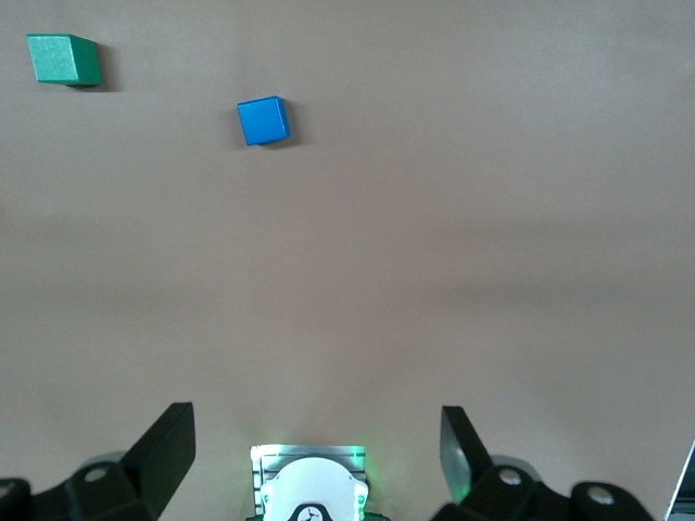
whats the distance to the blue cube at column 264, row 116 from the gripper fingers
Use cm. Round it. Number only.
42

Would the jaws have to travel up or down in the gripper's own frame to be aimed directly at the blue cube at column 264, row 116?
up

